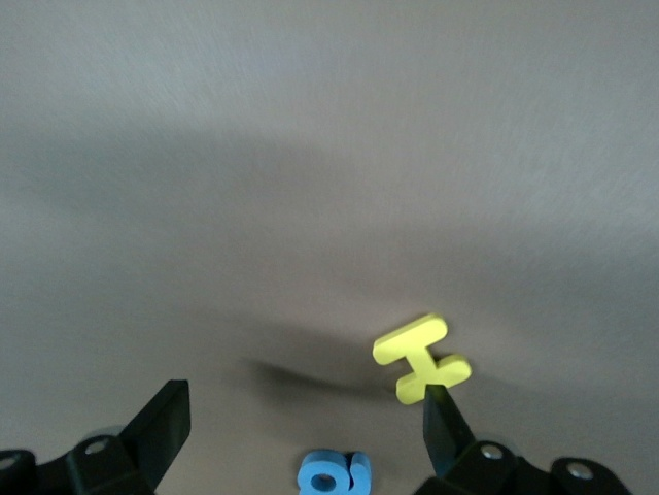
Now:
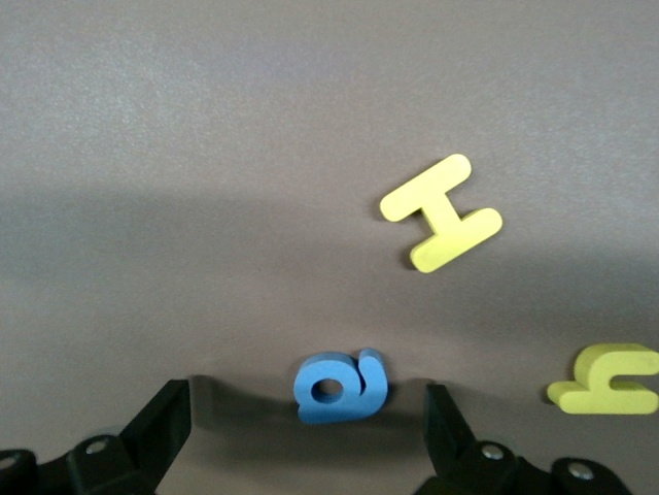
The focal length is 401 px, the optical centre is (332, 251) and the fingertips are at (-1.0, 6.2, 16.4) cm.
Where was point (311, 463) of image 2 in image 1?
out of view
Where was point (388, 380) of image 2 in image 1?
[372, 484]
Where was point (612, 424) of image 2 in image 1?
out of view
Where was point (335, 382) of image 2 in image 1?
[330, 477]
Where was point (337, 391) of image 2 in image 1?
[331, 483]
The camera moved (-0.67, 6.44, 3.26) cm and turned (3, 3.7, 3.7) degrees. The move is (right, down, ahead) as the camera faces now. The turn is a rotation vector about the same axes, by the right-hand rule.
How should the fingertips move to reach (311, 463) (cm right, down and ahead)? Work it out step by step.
Same point in image 1: out of view, so can't triangulate
Depth ≈ 15.3 cm
Right of the camera = (x - centre x) · depth / focal length = (311 - 332) · 15.3 / 401 = -0.8 cm
Down from the camera = (y - centre y) · depth / focal length = (463 - 251) · 15.3 / 401 = 8.1 cm
Offset = (right, down, depth) - fingertips = (-0.8, 8.1, 15.3) - (-1.0, 6.2, 16.4) = (0.2, 1.9, -1.1) cm
Between the fingers? no
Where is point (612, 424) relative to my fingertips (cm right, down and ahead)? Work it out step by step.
Same point in image 1: out of view, so can't triangulate
Depth ≈ 14.6 cm
Right of the camera = (x - centre x) · depth / focal length = (612 - 332) · 14.6 / 401 = 10.2 cm
Down from the camera = (y - centre y) · depth / focal length = (424 - 251) · 14.6 / 401 = 6.3 cm
Offset = (right, down, depth) - fingertips = (10.2, 6.3, 14.6) - (-1.0, 6.2, 16.4) = (11.2, 0.1, -1.8) cm
Between the fingers? no
